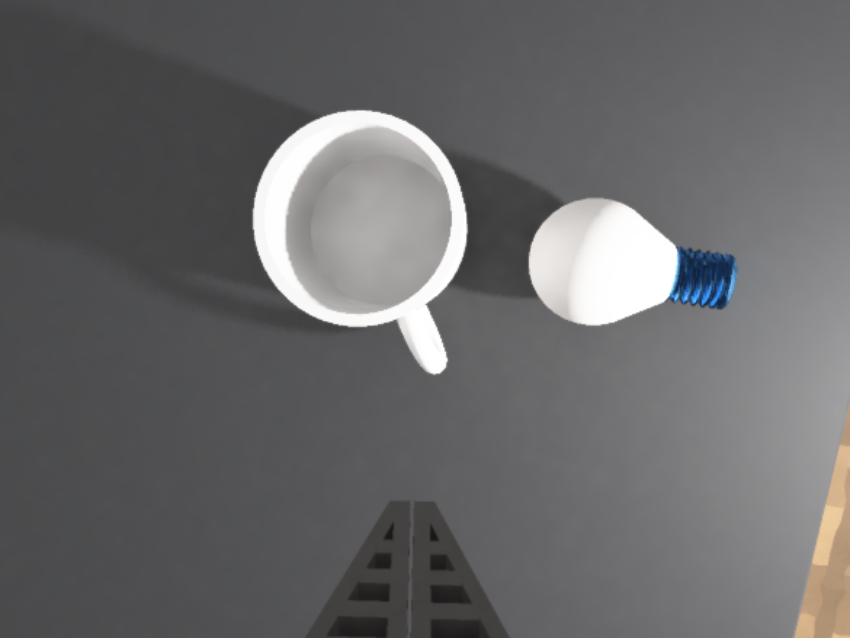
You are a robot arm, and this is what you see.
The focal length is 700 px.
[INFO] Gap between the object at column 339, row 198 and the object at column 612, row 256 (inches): 1.2
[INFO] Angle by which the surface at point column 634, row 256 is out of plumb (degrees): 61
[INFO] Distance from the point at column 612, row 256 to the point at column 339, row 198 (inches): 5.6
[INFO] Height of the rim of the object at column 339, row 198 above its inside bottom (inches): 2.7
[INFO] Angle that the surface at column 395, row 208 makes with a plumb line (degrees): 90
